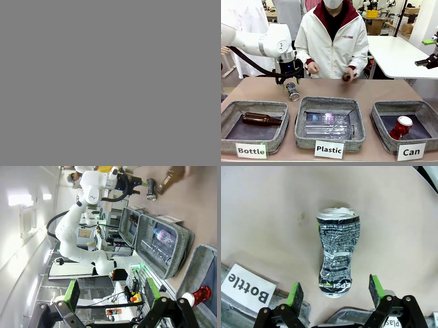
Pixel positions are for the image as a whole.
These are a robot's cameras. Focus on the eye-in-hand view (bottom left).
range to the spot at pixel (x=153, y=260) (cm)	59.6
sensor-to-spot at pixel (x=119, y=288) distance (cm)	124.9
the red can seen at (x=198, y=295) camera distance (cm)	27.7
